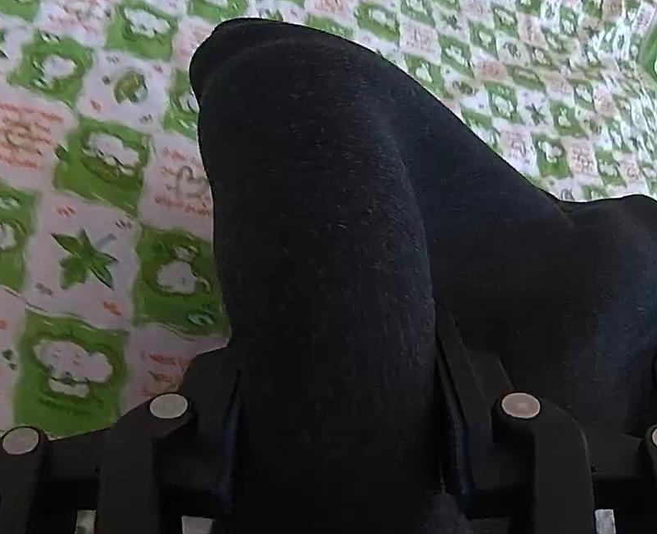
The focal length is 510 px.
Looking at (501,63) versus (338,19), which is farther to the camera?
(501,63)

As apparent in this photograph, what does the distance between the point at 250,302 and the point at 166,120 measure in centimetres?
16.3

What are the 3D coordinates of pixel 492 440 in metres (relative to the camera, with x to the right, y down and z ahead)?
(0.027, 0.030, 0.078)

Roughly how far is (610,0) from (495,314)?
2.113 feet

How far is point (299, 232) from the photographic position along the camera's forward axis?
0.316ft

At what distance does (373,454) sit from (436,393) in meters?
0.017

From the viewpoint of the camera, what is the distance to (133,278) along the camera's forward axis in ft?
0.608

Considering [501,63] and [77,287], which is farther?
[501,63]

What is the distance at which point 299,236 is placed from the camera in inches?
3.79

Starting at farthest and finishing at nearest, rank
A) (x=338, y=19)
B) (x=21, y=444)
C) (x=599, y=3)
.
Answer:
(x=599, y=3), (x=338, y=19), (x=21, y=444)

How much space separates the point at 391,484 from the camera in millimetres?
84

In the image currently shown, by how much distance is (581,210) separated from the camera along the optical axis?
0.163 meters

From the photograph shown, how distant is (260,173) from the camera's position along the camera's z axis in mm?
104

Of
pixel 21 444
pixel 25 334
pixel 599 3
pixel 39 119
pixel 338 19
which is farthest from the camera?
pixel 599 3

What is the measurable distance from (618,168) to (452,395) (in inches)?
16.99

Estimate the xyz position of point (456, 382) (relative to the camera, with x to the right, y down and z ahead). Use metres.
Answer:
(0.023, 0.022, 0.091)

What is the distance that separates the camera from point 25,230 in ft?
0.557

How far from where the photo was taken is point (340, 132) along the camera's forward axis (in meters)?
0.108

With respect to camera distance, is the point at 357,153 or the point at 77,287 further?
the point at 77,287

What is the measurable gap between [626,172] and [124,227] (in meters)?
0.441

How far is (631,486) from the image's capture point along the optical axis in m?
0.068

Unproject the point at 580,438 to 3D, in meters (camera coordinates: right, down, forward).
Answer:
(0.040, 0.029, 0.072)
